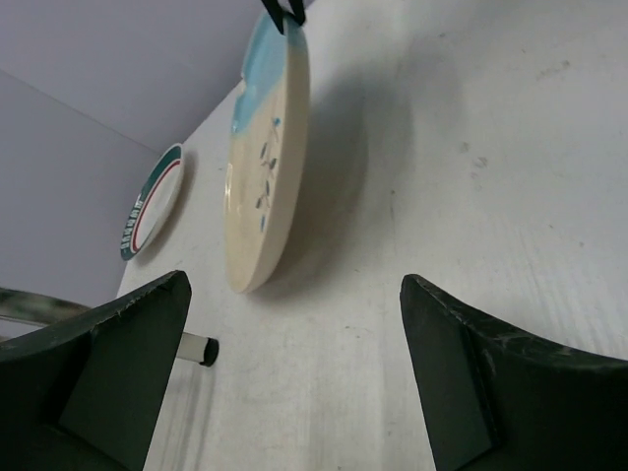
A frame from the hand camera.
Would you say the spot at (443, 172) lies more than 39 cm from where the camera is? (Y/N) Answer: N
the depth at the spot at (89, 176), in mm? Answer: 674
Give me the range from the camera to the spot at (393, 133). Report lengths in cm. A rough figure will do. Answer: 26
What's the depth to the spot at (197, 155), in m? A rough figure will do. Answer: 0.58
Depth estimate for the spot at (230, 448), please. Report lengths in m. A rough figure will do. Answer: 0.26
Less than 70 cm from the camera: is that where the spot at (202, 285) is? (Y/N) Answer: Y
